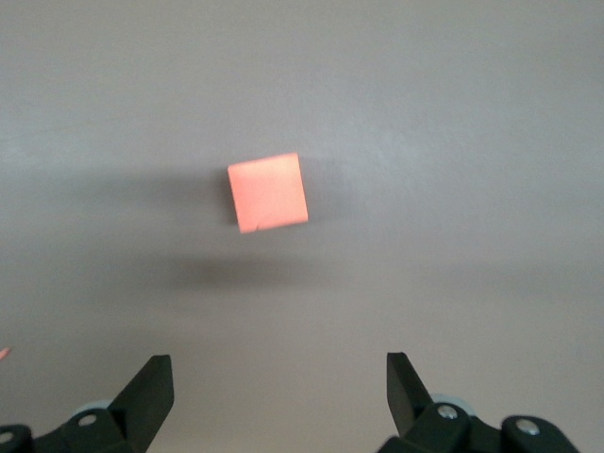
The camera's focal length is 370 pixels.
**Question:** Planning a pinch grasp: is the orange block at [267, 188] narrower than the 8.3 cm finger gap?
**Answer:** yes

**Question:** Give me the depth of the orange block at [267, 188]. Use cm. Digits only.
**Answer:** 32.7

